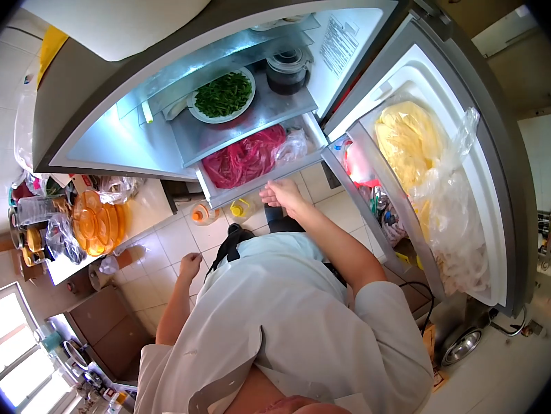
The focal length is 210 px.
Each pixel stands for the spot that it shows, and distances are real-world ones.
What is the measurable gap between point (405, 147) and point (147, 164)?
507mm

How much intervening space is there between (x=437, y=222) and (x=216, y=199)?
563 mm

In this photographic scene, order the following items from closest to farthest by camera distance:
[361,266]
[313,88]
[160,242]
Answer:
[361,266] → [313,88] → [160,242]

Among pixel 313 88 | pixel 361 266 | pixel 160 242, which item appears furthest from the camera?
pixel 160 242

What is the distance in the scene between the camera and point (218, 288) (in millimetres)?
358

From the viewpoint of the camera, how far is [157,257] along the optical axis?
1.57 m

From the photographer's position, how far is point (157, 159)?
0.46 metres

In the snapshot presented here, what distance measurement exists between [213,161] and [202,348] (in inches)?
21.52

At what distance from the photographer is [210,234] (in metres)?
1.52

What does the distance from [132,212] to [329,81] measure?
2.635ft

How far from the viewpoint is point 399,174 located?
0.849ft

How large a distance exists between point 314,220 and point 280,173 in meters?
0.19

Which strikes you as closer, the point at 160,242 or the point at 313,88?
the point at 313,88

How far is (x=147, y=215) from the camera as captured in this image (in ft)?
2.21

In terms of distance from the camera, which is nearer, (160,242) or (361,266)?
(361,266)

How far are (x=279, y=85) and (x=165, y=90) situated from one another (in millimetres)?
294

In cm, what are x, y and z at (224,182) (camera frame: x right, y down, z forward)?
(-16.8, -8.2, 68.3)

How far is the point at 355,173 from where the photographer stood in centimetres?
47.3

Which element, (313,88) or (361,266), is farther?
(313,88)

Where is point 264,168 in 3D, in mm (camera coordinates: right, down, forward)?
(-36, -129, 694)

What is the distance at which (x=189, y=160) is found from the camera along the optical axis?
607mm

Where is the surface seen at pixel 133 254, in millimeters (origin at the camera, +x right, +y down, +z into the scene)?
(-1309, 433, 1592)

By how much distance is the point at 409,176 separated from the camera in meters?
0.25
